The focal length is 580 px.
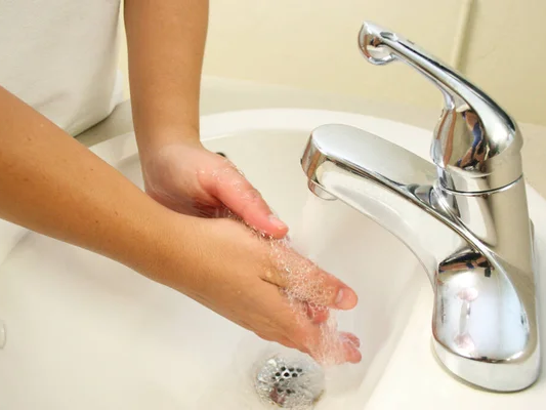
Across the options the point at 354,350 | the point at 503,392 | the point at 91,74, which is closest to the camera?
the point at 503,392

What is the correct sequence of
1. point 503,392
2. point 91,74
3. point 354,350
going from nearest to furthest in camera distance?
1. point 503,392
2. point 354,350
3. point 91,74

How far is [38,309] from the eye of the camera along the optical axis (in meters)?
0.44

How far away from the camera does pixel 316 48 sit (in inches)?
38.8

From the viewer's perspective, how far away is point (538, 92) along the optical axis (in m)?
0.95

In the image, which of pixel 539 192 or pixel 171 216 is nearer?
pixel 171 216

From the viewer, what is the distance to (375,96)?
1.03 metres

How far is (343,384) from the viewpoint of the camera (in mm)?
463

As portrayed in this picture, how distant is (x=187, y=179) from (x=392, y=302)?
193 millimetres

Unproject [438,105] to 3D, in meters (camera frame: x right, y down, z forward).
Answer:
(0.29, -0.18, 1.02)

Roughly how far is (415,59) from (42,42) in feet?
1.02

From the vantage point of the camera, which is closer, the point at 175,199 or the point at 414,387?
the point at 414,387

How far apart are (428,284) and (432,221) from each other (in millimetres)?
81

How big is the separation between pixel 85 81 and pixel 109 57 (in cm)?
4

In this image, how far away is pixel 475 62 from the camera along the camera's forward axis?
96 cm

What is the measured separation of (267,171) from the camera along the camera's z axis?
0.57 meters

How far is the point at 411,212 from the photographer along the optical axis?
1.16ft

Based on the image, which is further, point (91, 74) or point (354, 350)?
point (91, 74)

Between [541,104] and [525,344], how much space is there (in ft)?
2.47

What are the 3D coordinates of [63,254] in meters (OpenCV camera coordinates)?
(-0.17, 0.04, 0.47)

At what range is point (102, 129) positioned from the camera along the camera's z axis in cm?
60

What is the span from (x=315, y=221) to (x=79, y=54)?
25cm

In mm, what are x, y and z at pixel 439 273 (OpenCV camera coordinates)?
(103, 42, 355)
